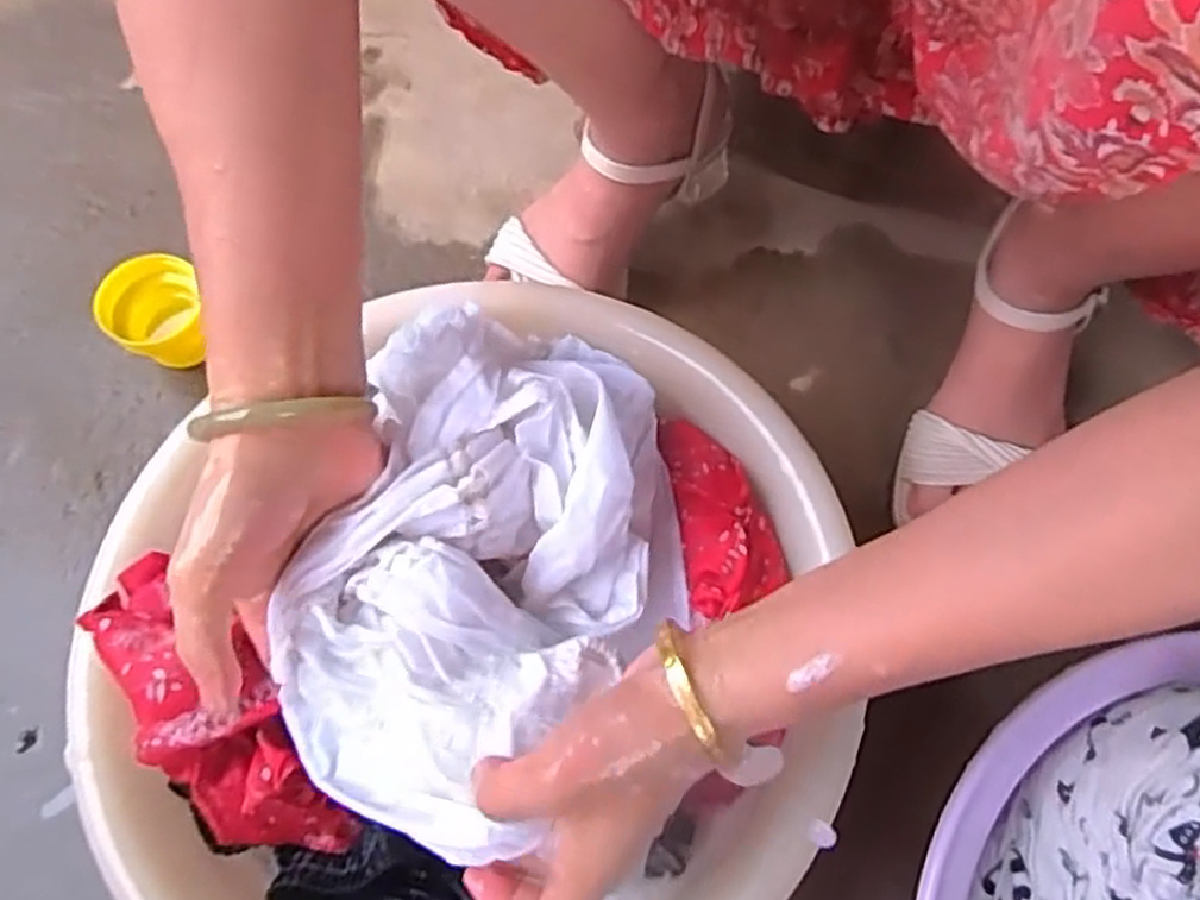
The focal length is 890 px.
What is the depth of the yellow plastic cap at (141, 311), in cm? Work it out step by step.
Opposite edges: (163, 252), (164, 367)
True span ≈ 7.0 cm
Span in pixels = √((164 - 163)² + (367 - 252)²) = 115 px
Distance from the camera = focal length · true span / span in pixels = 890 · 7.0 / 115 = 54.2 cm
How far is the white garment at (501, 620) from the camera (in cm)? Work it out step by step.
Opposite edges: (587, 343), (391, 829)
True span ≈ 22.3 cm
Span in pixels = √((587 - 391)² + (829 - 343)²) = 524 px
Distance from the camera = focal length · true span / span in pixels = 890 · 22.3 / 524 = 37.9 cm
